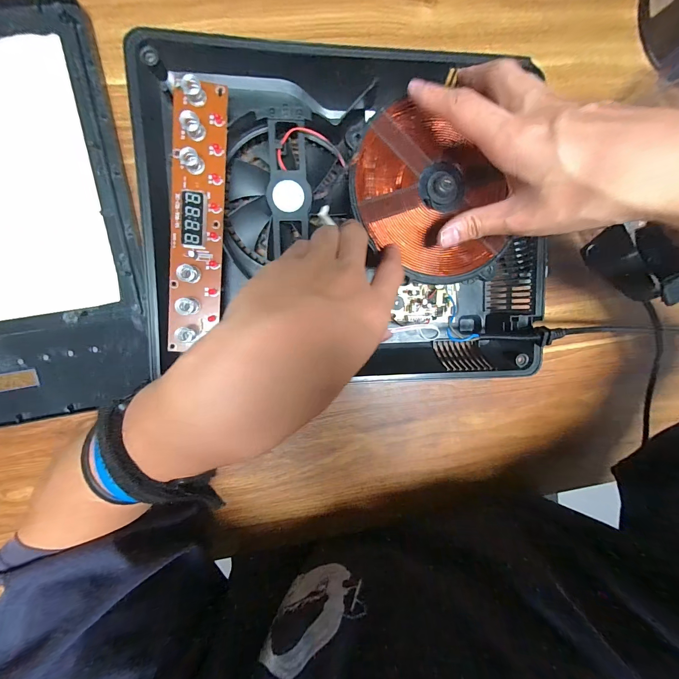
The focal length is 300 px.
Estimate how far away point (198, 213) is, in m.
0.228
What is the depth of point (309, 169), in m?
0.245
